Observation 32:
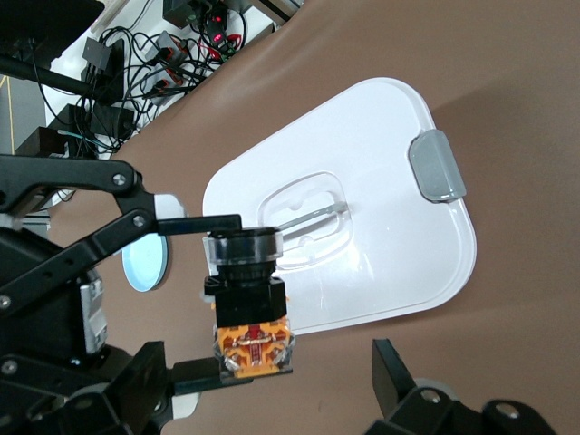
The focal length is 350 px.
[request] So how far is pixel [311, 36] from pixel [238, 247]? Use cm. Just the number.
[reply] 51.9
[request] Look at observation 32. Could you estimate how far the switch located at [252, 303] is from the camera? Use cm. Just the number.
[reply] 17.5
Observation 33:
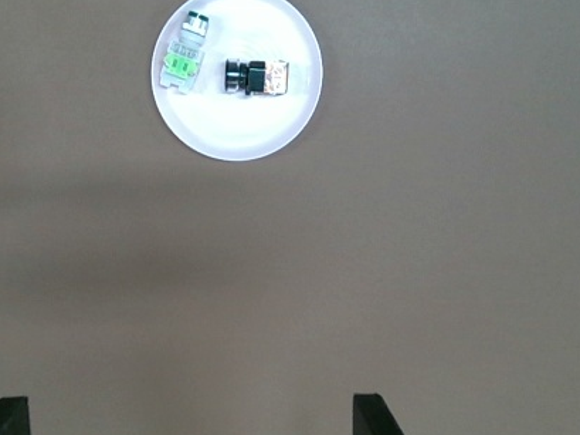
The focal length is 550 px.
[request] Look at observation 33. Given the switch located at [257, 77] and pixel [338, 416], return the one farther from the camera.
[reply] pixel [338, 416]
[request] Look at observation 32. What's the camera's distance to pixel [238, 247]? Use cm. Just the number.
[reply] 17.7
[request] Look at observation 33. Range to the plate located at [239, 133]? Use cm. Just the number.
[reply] 60.8
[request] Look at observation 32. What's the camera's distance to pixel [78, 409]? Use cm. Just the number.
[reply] 10.0
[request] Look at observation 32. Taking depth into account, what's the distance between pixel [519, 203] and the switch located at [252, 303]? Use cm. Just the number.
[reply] 36.6
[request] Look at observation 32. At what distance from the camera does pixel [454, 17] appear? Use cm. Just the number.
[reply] 45.1
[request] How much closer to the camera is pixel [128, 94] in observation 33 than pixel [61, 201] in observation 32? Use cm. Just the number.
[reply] 60.7
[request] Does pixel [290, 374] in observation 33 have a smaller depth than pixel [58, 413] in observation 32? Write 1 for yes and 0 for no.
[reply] 0
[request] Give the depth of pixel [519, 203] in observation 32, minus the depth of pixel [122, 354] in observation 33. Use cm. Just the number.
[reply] -26.4
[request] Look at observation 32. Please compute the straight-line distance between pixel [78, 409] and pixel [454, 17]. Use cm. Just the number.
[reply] 54.5
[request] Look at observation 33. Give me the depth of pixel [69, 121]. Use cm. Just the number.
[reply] 59.7
